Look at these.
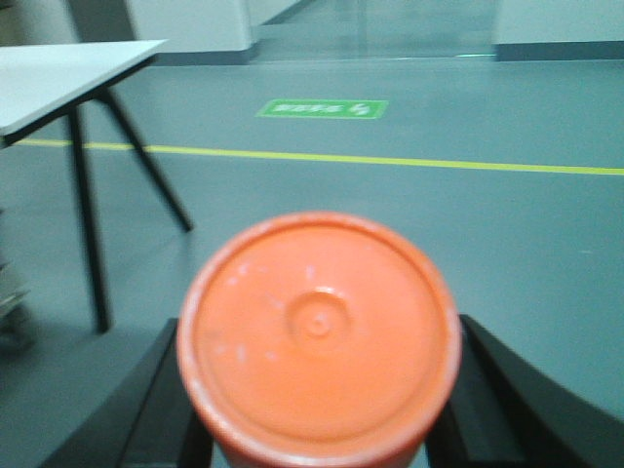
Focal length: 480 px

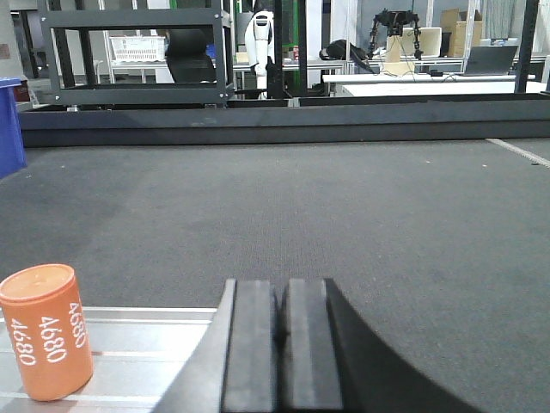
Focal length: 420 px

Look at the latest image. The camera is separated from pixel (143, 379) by 30.6 cm.
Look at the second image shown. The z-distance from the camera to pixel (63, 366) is 28.6 cm.
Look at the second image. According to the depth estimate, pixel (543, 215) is 55.0 cm from the camera.
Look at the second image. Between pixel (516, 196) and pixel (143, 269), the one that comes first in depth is pixel (143, 269).
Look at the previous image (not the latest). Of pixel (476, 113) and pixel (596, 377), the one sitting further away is pixel (476, 113).
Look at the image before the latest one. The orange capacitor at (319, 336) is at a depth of 9.1 cm.
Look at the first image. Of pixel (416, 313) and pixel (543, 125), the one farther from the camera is pixel (543, 125).
